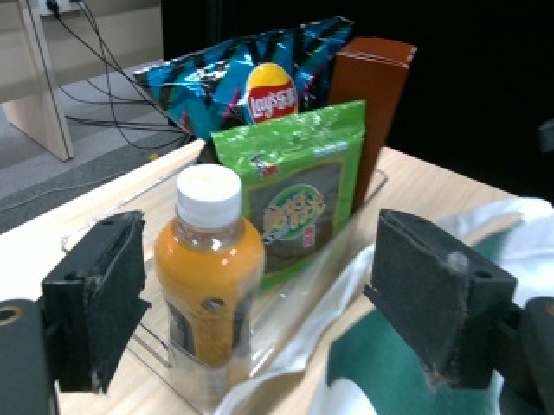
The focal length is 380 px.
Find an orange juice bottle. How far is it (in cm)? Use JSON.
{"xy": [208, 260], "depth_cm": 18.3}
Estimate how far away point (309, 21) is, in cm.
118.9
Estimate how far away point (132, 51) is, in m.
1.61
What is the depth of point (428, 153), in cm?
114.3
